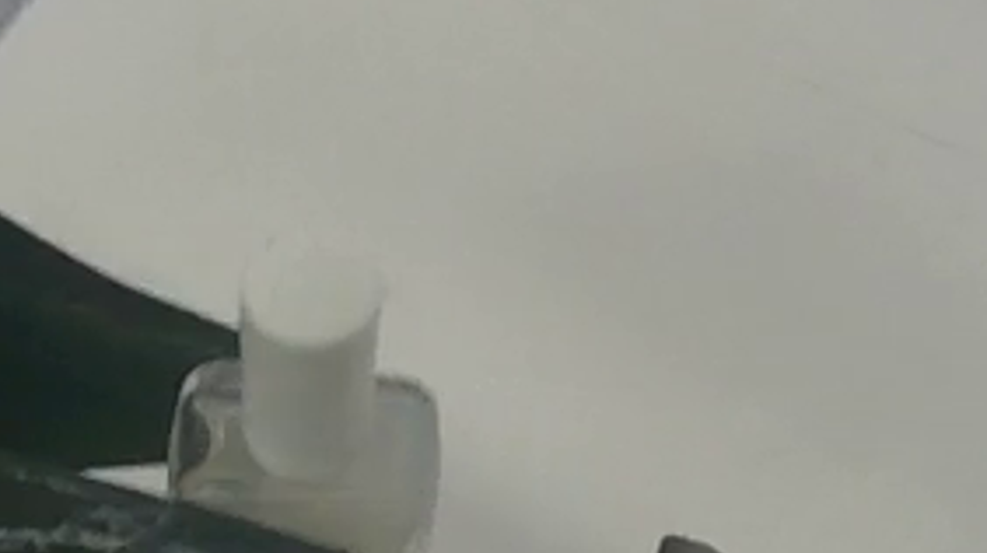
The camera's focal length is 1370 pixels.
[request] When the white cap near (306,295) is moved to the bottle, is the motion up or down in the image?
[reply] down
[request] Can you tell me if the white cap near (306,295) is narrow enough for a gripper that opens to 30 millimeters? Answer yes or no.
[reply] yes
